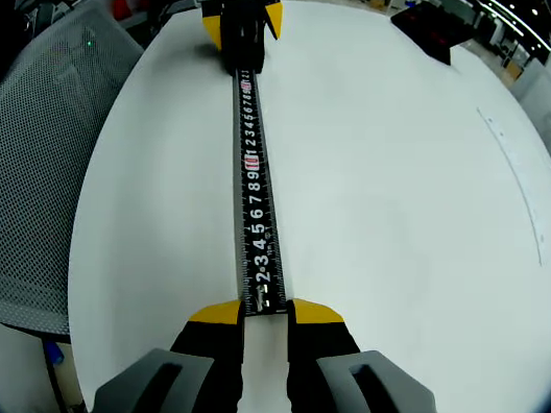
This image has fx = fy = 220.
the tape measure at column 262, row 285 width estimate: 0.025 m
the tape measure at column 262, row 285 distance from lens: 0.117 m
